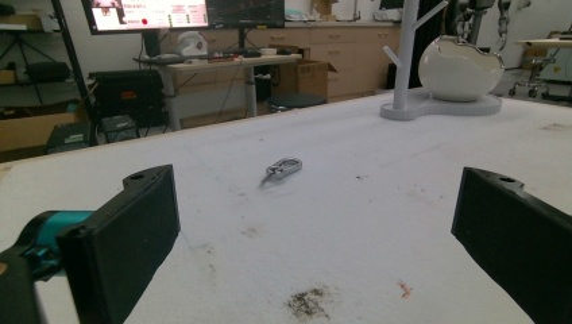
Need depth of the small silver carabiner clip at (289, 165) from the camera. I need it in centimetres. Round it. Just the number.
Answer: 31
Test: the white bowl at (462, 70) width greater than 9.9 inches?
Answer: no
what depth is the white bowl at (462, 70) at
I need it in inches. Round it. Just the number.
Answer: 19
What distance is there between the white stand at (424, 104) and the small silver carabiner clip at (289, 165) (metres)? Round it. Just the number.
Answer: 0.32
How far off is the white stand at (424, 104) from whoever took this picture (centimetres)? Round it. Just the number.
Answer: 50
